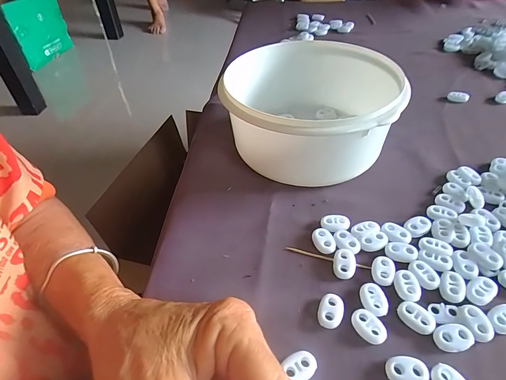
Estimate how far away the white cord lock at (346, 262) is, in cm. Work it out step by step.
Opposite edges: (344, 248), (344, 279)
Actual size ≈ 2.3 cm
Size in the image = 279 − 248 = 31 px
Focal length ≈ 330 px
Distance from the camera = focal length × actual size / size in the image = 330 × 2.3 / 31 = 24.5 cm
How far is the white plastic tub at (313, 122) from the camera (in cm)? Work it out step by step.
Opposite edges: (218, 93), (411, 93)
Actual size ≈ 18.9 cm
Size in the image = 411 − 218 = 193 px
Distance from the camera = focal length × actual size / size in the image = 330 × 18.9 / 193 = 32.3 cm
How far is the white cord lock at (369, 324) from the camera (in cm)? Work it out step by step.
Opposite edges: (353, 312), (383, 342)
Actual size ≈ 2.7 cm
Size in the image = √((383 − 353)² + (342 − 312)²) = 42 px
Distance from the camera = focal length × actual size / size in the image = 330 × 2.7 / 42 = 21.2 cm
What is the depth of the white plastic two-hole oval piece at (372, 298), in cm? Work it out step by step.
Opposite edges: (376, 284), (376, 316)
Actual size ≈ 2.1 cm
Size in the image = 316 − 284 = 32 px
Distance from the camera = focal length × actual size / size in the image = 330 × 2.1 / 32 = 21.7 cm
